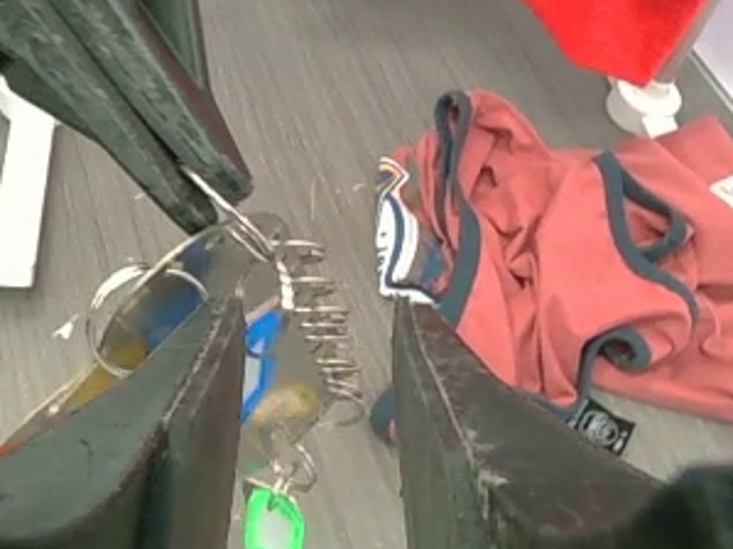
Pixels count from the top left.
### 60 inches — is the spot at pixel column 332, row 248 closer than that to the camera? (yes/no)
Yes.

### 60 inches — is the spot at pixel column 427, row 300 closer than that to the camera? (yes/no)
Yes.

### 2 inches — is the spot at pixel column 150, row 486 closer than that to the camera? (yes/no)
No.

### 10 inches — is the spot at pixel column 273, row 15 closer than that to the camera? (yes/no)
No.

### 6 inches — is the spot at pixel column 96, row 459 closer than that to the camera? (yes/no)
Yes.

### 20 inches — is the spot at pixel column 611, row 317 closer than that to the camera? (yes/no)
No.

